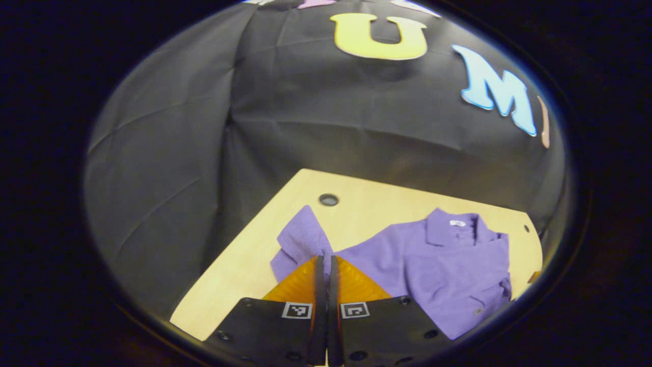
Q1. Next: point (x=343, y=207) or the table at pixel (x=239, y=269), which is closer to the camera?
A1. The table at pixel (x=239, y=269).

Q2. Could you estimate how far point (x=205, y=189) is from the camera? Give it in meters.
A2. 0.579 m.

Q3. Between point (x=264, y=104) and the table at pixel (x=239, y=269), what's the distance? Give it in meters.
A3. 0.632 m.

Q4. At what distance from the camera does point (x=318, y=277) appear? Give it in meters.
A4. 0.102 m.

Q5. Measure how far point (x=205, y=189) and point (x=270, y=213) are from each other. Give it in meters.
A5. 0.451 m.

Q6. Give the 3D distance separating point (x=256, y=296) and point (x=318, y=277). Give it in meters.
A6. 0.178 m.

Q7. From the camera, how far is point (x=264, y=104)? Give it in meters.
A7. 0.538 m.

